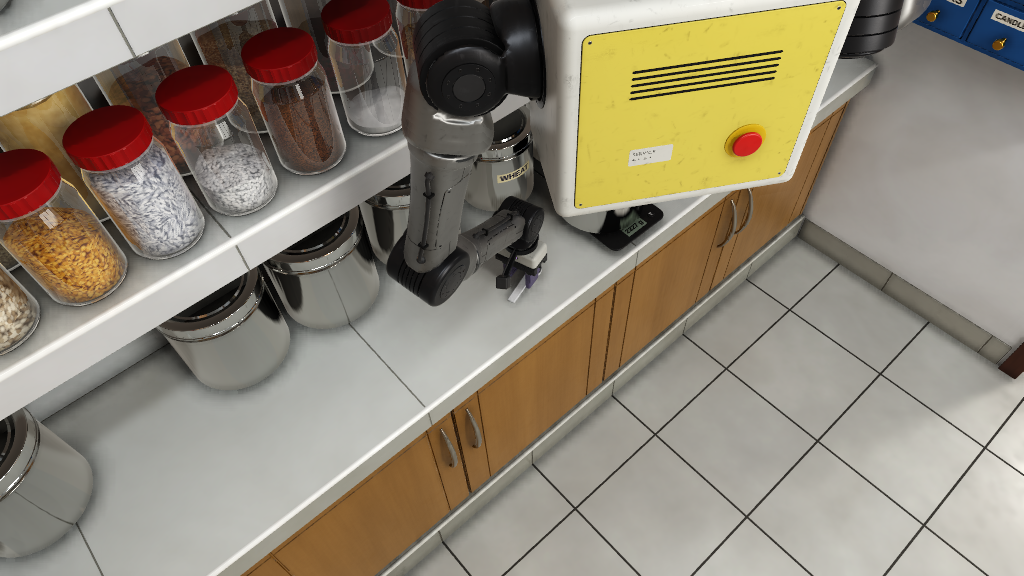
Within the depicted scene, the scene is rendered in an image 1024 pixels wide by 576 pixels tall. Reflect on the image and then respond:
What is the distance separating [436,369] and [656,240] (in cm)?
60.0

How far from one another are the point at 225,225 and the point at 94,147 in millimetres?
212

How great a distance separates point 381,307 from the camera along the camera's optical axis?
59.90 inches

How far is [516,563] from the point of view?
190.7 cm

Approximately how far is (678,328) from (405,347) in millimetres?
1095

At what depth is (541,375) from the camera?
5.722 ft

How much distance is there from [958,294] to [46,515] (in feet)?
7.884

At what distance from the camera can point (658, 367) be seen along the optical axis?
2255 mm

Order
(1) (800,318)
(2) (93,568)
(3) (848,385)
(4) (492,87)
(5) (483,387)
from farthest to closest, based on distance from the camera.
1. (1) (800,318)
2. (3) (848,385)
3. (5) (483,387)
4. (2) (93,568)
5. (4) (492,87)

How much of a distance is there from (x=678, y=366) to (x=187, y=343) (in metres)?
1.494

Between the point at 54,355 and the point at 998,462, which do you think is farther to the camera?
the point at 998,462

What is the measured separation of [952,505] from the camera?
77.04 inches

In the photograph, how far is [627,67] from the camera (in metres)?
0.691

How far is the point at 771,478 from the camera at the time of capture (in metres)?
2.022

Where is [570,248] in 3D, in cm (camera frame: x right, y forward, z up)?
(13.2, 160.2, 8.9)

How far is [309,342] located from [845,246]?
1.836 meters

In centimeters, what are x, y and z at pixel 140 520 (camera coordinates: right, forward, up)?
(-66.1, 125.9, -41.4)

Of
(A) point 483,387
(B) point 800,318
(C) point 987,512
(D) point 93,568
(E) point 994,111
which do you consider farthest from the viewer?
(B) point 800,318

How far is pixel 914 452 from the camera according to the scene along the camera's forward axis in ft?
6.735

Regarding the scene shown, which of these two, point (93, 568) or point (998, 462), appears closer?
point (93, 568)

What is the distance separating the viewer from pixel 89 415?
1390mm

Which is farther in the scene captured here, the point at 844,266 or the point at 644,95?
the point at 844,266

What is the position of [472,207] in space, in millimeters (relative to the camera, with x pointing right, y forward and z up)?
(-94, 1690, 192)
